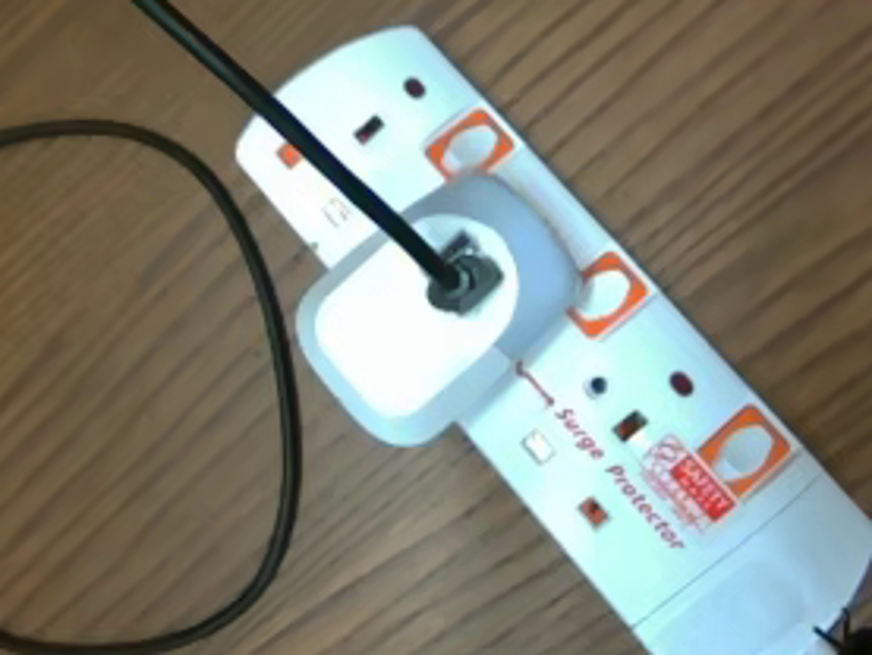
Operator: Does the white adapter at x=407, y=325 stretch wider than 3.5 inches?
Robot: no
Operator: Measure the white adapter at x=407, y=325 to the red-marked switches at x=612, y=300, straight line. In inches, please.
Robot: ~2.4 inches
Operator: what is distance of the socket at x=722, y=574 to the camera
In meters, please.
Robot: The socket at x=722, y=574 sits about 0.260 meters away.
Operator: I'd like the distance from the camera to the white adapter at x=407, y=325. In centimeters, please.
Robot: It's roughly 25.1 centimeters from the lens.
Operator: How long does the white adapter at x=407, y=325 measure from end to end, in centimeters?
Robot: 6.7 centimeters end to end.
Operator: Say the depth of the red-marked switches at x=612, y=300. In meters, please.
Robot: Roughly 0.273 meters.
